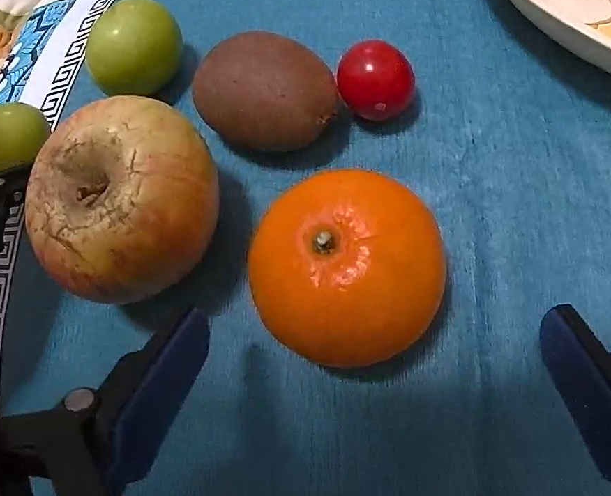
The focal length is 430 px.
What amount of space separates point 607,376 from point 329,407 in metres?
0.09

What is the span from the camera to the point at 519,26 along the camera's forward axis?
6.34 inches

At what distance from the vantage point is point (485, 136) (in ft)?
0.49

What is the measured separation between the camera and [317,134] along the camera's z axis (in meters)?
0.15

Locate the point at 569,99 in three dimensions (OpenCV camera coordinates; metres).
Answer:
(0.107, -0.059, 0.143)

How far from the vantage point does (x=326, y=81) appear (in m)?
0.15

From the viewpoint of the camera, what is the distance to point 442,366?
0.13 metres

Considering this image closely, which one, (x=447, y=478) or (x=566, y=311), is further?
(x=447, y=478)

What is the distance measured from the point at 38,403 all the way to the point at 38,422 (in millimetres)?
135

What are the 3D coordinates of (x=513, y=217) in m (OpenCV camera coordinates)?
(0.072, -0.010, 0.136)

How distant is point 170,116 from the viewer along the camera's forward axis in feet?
0.43

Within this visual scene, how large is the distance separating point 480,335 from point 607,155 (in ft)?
0.29

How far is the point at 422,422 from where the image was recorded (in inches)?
4.89

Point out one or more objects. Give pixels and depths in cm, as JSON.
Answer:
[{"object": "cherry tomato", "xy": [375, 78], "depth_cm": 14.3}, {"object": "blue tablecloth", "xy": [581, 219], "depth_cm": 12.8}, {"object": "orange", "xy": [347, 267], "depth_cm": 10.4}, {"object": "kiwi", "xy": [264, 89], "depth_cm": 14.4}, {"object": "large reddish apple", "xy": [121, 198], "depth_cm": 11.7}]

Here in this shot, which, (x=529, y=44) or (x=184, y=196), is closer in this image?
(x=184, y=196)

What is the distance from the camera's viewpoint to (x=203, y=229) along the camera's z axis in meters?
0.14

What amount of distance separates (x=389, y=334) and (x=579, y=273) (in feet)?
0.24

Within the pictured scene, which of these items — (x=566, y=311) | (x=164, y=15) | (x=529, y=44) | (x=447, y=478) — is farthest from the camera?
(x=164, y=15)
